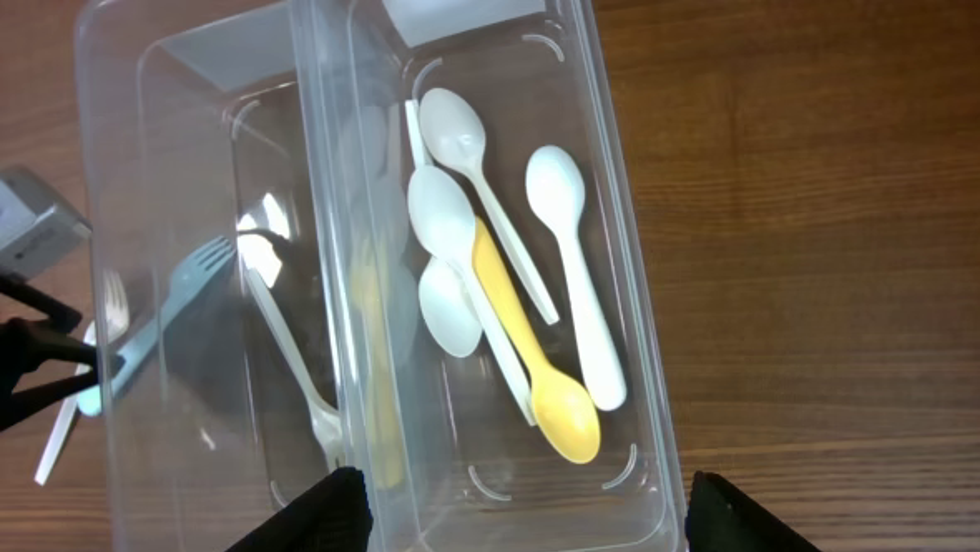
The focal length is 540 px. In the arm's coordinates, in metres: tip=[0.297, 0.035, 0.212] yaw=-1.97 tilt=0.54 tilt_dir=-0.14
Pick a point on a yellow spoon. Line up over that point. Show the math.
Yellow spoon: at (562, 406)
Going straight down, the gripper lands at: (584, 396)
Offset right in the picture ≈ -0.013 m
Offset up in the picture ≈ -0.005 m
Picture right, in the arm's axes = (cos(yaw), sin(yaw)) = (cos(-1.97), sin(-1.97)) = (-0.389, -0.921)
Picture up, in the arm's axes = (-sin(yaw), cos(yaw)) = (0.921, -0.389)
Move = offset right × picture right + offset up × picture up = -0.013 × (-0.389, -0.921) + (-0.005) × (0.921, -0.389) = (0.000, 0.014) m
Target = tip + move = (0.297, 0.035) + (0.000, 0.014) = (0.297, 0.049) m
Distance to move = √(0.000² + 0.014²) = 0.014 m
Lined up before moving (within 0.02 m)? 0.014 < 0.02, so yes
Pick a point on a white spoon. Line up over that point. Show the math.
White spoon: at (555, 182)
Going straight down, the gripper lands at: (584, 396)
Offset right in the picture ≈ -0.017 m
Offset up in the picture ≈ 0.122 m
Picture right, in the arm's axes = (cos(yaw), sin(yaw)) = (cos(-1.97), sin(-1.97)) = (-0.389, -0.921)
Picture up, in the arm's axes = (-sin(yaw), cos(yaw)) = (0.921, -0.389)
Move = offset right × picture right + offset up × picture up = -0.017 × (-0.389, -0.921) + 0.122 × (0.921, -0.389) = (0.119, -0.032) m
Target = tip + move = (0.297, 0.035) + (0.119, -0.032) = (0.416, 0.003) m
Distance to move = √(0.119² + (-0.032)²) = 0.123 m
Lined up before moving (within 0.02 m)? 0.123 ≥ 0.02, so no
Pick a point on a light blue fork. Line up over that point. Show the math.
Light blue fork: at (208, 260)
Going straight down, the gripper lands at: (584, 396)
Offset right in the picture ≈ -0.255 m
Offset up in the picture ≈ 0.085 m
Picture right, in the arm's axes = (cos(yaw), sin(yaw)) = (cos(-1.97), sin(-1.97)) = (-0.389, -0.921)
Picture up, in the arm's axes = (-sin(yaw), cos(yaw)) = (0.921, -0.389)
Move = offset right × picture right + offset up × picture up = -0.255 × (-0.389, -0.921) + 0.085 × (0.921, -0.389) = (0.177, 0.202) m
Target = tip + move = (0.297, 0.035) + (0.177, 0.202) = (0.474, 0.237) m
Distance to move = √(0.177² + 0.202²) = 0.269 m
Lined up before moving (within 0.02 m)? 0.269 ≥ 0.02, so no
